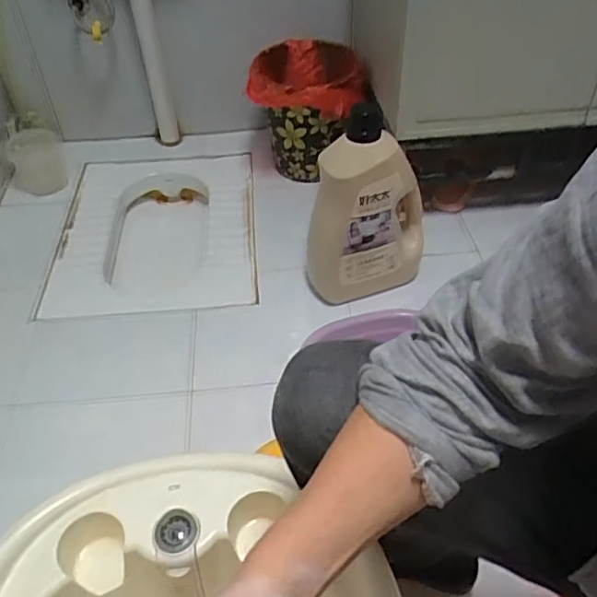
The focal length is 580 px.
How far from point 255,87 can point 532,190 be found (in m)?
0.63

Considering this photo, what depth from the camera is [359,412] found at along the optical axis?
1.176 ft

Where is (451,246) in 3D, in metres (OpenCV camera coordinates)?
(0.327, -0.111, 1.236)

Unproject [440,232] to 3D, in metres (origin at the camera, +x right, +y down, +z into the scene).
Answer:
(0.312, -0.145, 1.272)

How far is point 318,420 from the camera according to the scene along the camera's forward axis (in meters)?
0.41

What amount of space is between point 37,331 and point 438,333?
96.6 centimetres

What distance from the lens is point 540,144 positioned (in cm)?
116.2

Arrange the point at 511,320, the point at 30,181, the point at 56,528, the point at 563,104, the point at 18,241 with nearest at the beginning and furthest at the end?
the point at 511,320 → the point at 56,528 → the point at 563,104 → the point at 18,241 → the point at 30,181

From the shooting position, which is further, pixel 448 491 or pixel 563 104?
pixel 563 104

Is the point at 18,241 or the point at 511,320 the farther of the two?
the point at 18,241

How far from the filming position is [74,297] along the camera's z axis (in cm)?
118.3

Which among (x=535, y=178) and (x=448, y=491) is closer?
(x=448, y=491)

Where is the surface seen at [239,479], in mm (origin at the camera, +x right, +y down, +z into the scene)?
(-66, 202, 646)

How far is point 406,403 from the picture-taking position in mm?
339

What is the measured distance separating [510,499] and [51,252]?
109.7 centimetres

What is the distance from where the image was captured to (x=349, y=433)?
1.135 feet

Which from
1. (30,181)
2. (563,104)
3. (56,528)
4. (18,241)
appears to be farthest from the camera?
(30,181)

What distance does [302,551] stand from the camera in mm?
307

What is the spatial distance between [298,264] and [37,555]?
0.77 metres

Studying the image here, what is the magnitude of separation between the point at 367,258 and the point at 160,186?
671 mm

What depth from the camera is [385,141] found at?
36.58 inches

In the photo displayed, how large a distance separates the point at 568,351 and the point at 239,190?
1211 millimetres

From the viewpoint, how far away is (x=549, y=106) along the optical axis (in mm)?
1060
